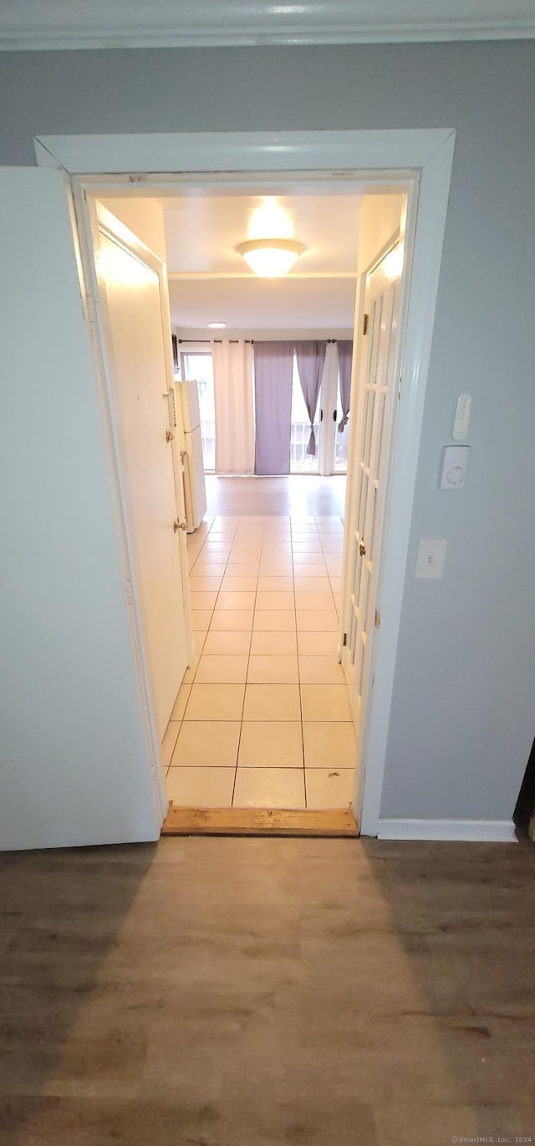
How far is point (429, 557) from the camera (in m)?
1.398
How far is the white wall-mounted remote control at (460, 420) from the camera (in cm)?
126.3
